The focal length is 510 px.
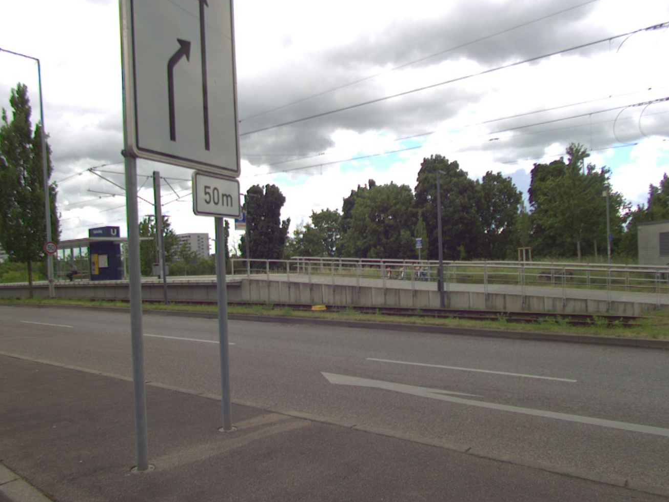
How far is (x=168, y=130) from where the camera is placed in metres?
3.61

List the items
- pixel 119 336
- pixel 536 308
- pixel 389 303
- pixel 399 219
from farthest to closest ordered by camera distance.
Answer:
pixel 399 219, pixel 389 303, pixel 536 308, pixel 119 336

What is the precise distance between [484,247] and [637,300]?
32544 mm

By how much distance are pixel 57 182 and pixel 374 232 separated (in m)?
25.0

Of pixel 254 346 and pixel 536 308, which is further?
pixel 536 308

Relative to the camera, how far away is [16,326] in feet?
46.3

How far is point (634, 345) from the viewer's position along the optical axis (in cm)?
894

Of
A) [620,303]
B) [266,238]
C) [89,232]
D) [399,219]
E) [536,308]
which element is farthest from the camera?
[266,238]

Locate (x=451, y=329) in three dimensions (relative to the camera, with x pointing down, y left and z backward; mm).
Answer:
(1609, -2452, -10816)

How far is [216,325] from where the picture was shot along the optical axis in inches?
527

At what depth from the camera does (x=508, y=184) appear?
1894 inches

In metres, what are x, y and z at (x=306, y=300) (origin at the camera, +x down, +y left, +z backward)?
(2.06, 1.21, -21.69)

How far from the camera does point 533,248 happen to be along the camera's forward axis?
40622 millimetres

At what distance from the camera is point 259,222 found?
187 feet

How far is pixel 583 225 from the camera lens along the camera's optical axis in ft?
97.1

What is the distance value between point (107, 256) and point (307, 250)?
15.4 metres

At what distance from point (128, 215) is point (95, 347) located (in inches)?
303

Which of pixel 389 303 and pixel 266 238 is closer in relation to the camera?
pixel 389 303

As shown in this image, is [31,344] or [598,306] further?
[598,306]

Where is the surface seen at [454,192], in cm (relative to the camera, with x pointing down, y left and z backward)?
(-474, -1013, -4376)

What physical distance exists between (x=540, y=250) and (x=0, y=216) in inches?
1415

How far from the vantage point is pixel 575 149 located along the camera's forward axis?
103 feet

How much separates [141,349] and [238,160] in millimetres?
6527
